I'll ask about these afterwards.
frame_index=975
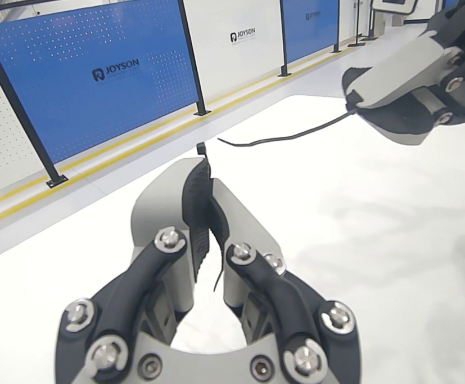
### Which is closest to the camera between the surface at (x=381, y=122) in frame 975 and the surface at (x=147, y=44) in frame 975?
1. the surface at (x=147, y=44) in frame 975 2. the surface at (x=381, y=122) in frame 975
2

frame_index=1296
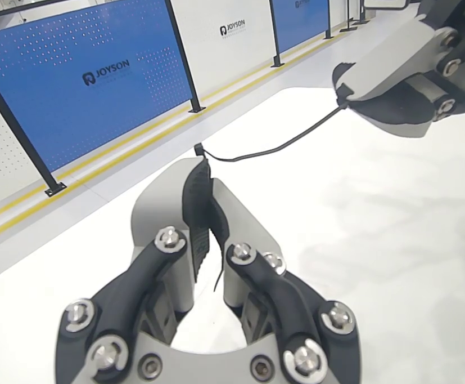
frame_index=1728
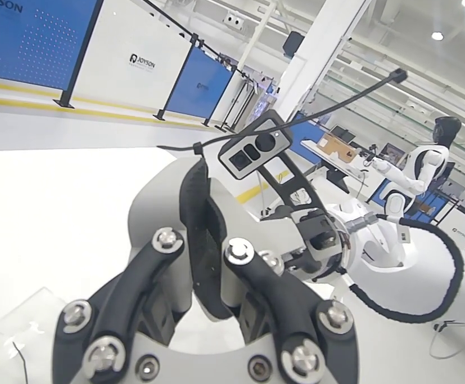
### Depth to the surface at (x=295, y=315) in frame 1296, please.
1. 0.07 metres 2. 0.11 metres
1

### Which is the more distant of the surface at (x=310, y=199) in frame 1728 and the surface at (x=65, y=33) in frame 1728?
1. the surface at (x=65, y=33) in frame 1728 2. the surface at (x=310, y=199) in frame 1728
1

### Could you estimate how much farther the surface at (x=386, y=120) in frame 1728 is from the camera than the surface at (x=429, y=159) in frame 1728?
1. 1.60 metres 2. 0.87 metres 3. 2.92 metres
3

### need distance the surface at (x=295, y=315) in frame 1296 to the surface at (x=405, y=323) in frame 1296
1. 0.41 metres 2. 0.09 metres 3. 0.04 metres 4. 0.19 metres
4

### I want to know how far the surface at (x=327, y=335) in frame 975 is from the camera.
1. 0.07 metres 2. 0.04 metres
1

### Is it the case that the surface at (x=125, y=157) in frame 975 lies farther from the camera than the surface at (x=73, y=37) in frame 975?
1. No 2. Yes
2

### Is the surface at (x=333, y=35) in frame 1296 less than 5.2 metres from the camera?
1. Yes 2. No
1

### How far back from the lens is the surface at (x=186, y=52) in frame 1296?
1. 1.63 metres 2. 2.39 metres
2

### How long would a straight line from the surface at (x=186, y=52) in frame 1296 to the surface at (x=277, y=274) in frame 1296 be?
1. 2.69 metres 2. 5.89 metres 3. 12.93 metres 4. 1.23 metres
1

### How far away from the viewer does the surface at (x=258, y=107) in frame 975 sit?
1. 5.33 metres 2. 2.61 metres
2

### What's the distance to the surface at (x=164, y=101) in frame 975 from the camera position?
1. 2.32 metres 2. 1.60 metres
1

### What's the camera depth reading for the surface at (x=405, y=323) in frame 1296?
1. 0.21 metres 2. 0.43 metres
1

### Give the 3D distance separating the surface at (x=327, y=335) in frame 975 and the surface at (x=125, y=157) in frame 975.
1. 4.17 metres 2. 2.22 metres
2

